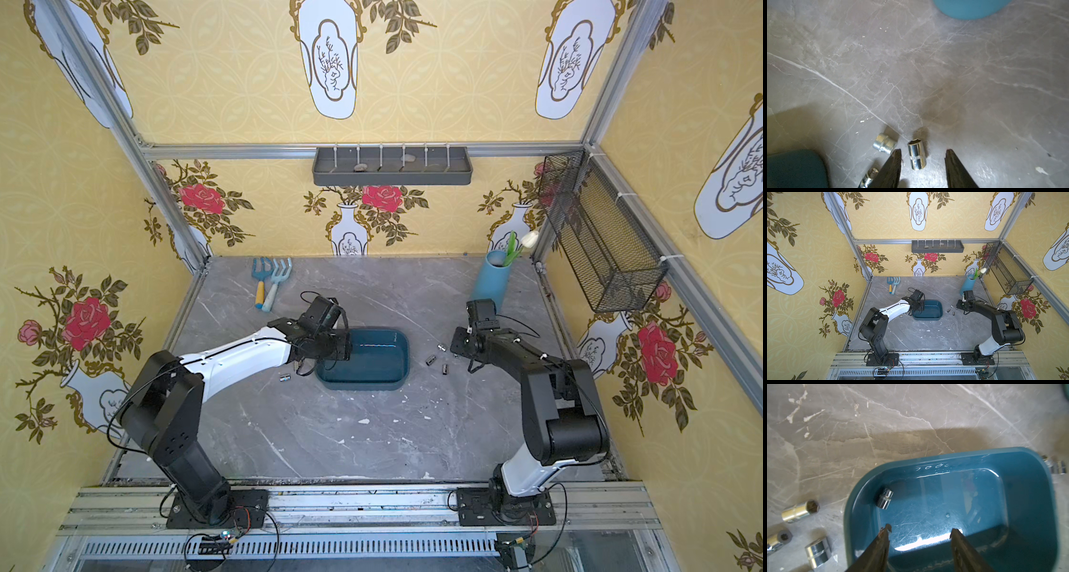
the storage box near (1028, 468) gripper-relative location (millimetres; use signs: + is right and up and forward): (149, 31, 69)
